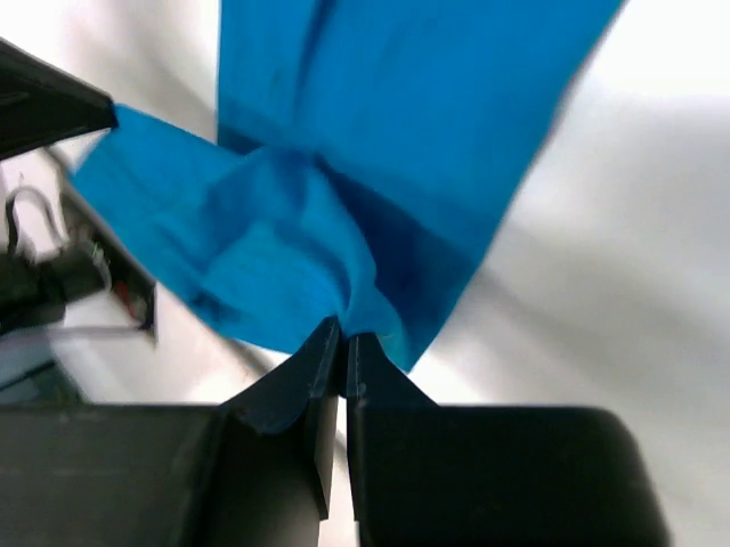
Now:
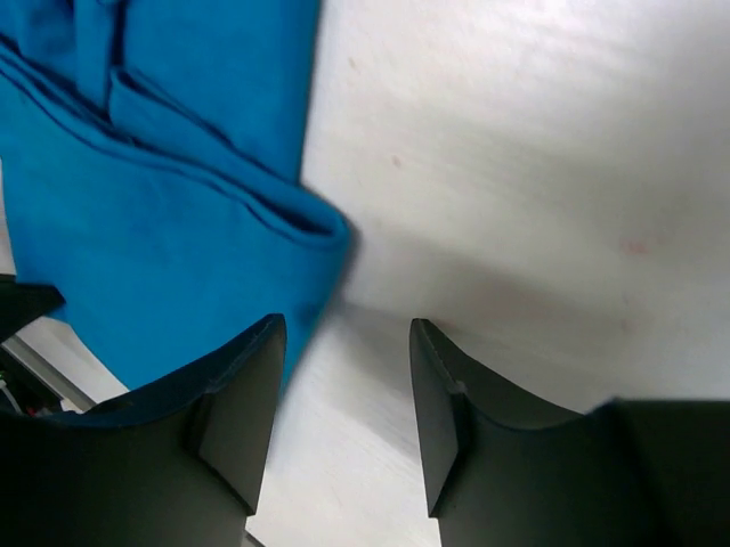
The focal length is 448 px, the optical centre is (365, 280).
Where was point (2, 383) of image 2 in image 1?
[96, 249]
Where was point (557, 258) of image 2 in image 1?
out of view
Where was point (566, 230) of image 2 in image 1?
out of view
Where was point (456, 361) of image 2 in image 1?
on the gripper
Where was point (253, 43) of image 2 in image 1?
out of view
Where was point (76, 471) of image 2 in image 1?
on the gripper
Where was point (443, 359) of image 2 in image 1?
on the gripper
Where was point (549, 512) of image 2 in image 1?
on the gripper
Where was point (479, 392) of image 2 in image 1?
on the gripper
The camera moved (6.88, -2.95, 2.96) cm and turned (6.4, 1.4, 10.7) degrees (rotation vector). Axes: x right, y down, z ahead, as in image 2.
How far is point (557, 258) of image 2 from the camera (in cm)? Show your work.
Match in image 1: out of view, so can't triangulate
Estimated depth ≈ 11.6 cm
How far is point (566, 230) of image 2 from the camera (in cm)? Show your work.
Match in image 1: out of view, so can't triangulate
Estimated depth ≈ 11.2 cm
